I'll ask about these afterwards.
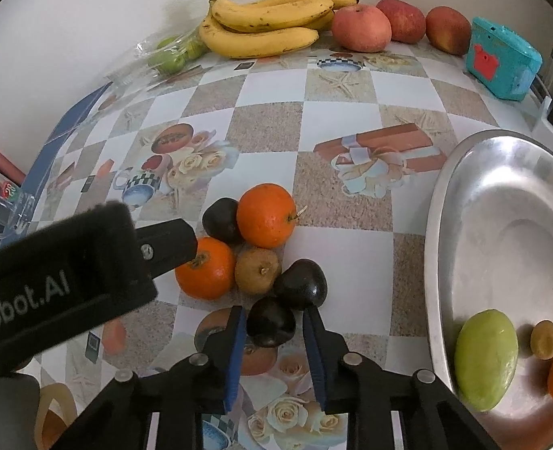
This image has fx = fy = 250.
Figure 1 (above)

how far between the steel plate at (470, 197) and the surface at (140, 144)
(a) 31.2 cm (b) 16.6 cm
(a)
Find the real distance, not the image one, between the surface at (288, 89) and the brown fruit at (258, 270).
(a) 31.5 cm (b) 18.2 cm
(b)
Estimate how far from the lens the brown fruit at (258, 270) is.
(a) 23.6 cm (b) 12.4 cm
(b)
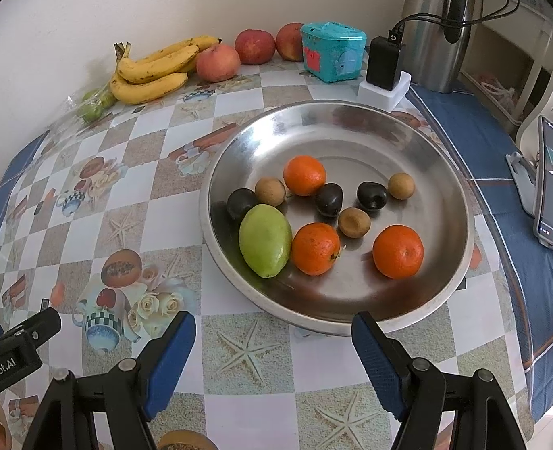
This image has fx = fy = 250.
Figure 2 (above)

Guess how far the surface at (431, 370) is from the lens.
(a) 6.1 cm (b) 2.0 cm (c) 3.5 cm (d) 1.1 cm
(a)
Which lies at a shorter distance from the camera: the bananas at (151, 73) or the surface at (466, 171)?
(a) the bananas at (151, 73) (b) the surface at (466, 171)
(b)
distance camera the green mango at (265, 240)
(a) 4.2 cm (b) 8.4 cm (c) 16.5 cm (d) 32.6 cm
(c)
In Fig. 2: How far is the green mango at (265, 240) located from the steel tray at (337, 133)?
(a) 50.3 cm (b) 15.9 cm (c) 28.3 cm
(b)
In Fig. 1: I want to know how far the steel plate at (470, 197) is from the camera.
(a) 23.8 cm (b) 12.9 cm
(b)
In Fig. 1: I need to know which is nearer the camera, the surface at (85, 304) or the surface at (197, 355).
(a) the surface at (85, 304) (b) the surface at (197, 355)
(a)
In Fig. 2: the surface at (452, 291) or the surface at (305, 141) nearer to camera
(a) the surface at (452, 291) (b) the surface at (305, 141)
(a)
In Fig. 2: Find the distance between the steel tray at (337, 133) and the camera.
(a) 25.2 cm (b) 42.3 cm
(a)
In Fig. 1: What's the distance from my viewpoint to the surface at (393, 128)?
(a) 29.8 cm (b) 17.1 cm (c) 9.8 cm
(b)
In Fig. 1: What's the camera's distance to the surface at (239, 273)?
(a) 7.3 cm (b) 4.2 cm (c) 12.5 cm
(c)
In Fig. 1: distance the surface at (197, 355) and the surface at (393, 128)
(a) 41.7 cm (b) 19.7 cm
(b)
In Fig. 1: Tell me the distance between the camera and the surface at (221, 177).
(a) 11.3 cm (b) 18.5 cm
(b)
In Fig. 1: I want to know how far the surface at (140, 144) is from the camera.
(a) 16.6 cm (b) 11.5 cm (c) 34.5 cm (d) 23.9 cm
(d)
